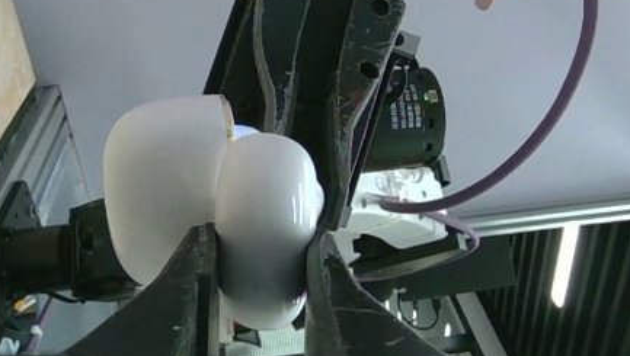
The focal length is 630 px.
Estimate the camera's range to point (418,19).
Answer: 81.0 centimetres
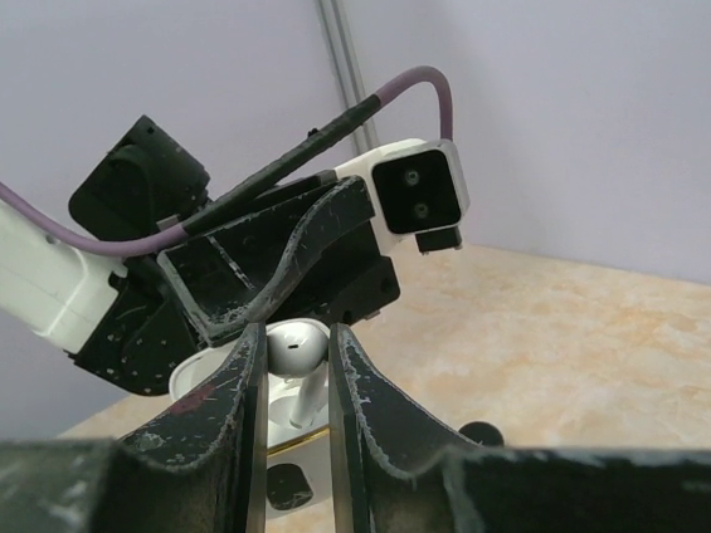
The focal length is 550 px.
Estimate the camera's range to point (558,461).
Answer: 3.5 centimetres
